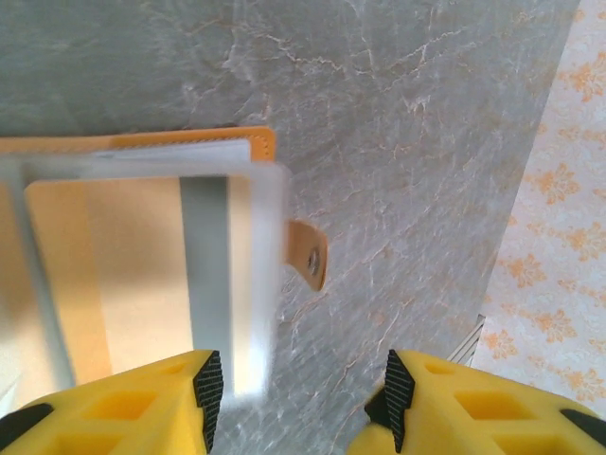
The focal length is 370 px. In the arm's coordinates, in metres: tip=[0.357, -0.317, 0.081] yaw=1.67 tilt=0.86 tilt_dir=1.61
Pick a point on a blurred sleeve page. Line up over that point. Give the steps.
Blurred sleeve page: at (237, 276)
Spot straight below the gripper: (179, 280)
Error right in the image ≈ 0.025 m
Error up in the image ≈ -0.013 m
Image right, in the arm's axes = (cos(yaw), sin(yaw)) = (cos(1.67), sin(1.67)) = (-0.099, 0.995)
Image up, in the arm's axes = (-sin(yaw), cos(yaw)) = (-0.995, -0.099)
Move = error right × image right + error up × image up = 0.025 × (-0.099, 0.995) + (-0.013) × (-0.995, -0.099) = (0.010, 0.026) m
New position = tip + move = (0.357, -0.317) + (0.010, 0.026) = (0.367, -0.291) m
Distance to move = √(0.010² + 0.026²) = 0.028 m
Lined up to begin with (within 0.02 m)? 0.028 ≥ 0.02, so no
